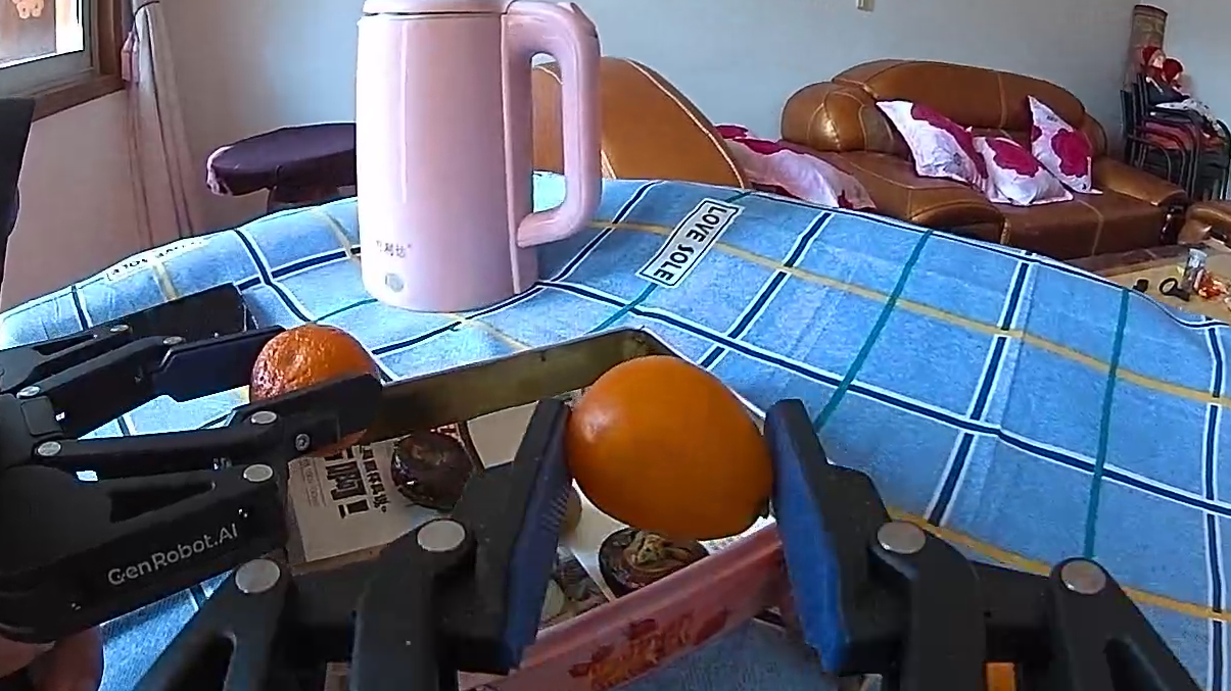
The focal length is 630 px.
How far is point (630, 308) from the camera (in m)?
0.422
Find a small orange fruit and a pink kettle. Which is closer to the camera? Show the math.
Small orange fruit: pixel (665, 446), depth ≈ 10.3 cm
Pink kettle: pixel (443, 68), depth ≈ 37.2 cm
Compare the depths: 10.3 < 37.2
Closer to the camera: small orange fruit
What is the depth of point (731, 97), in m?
2.524
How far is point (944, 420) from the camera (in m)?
0.306
